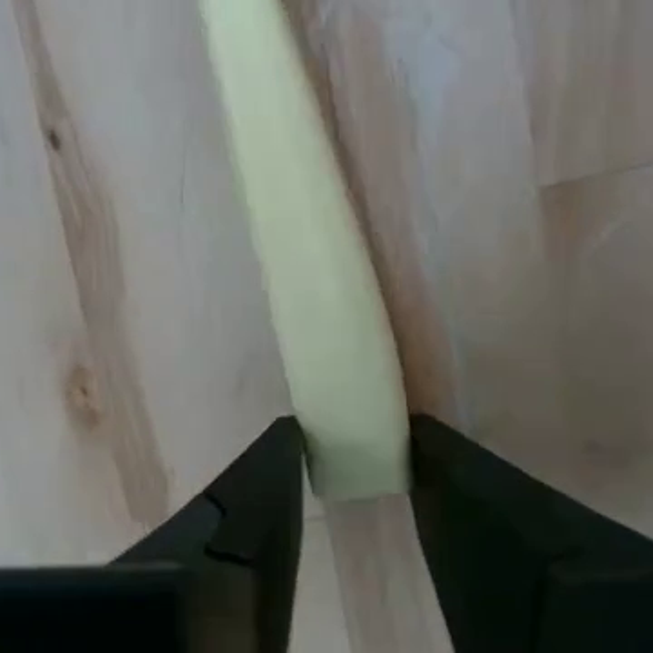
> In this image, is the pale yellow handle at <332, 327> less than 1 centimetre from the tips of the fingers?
no
